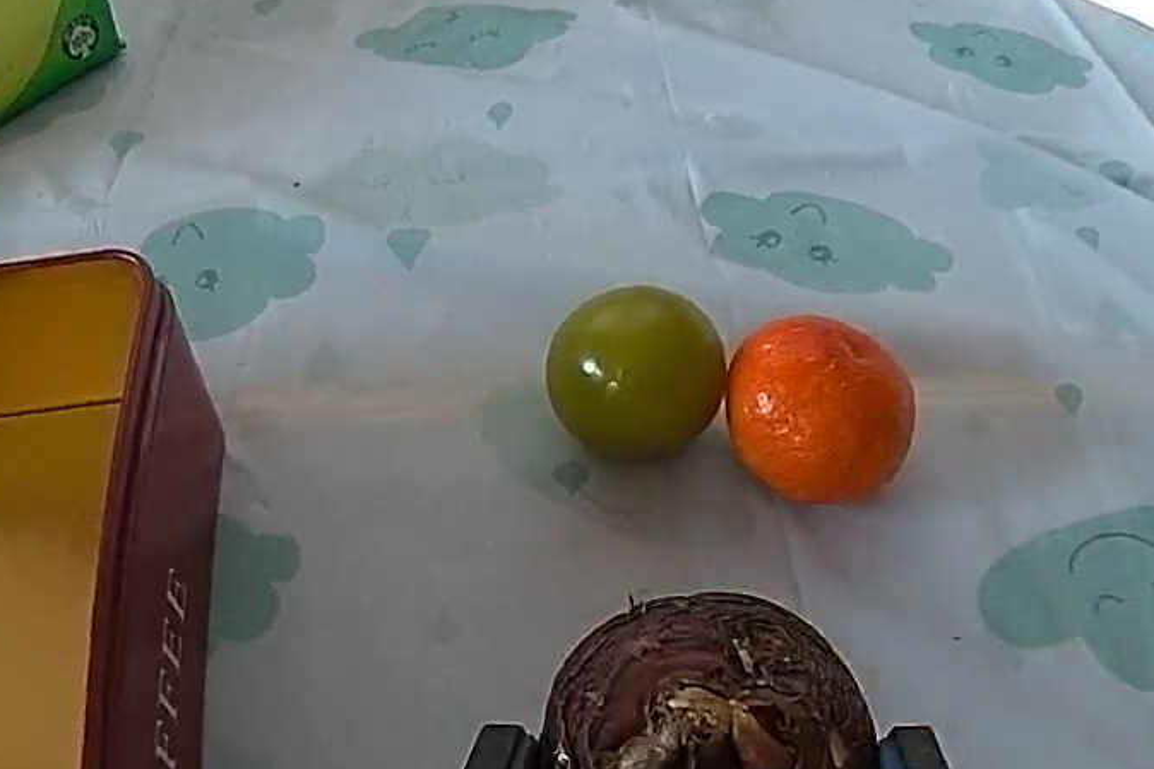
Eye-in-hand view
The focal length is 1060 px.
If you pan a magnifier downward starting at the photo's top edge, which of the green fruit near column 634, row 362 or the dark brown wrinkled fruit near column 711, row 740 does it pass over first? The green fruit
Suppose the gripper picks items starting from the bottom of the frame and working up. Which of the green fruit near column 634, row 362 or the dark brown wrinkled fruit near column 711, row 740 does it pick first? The dark brown wrinkled fruit
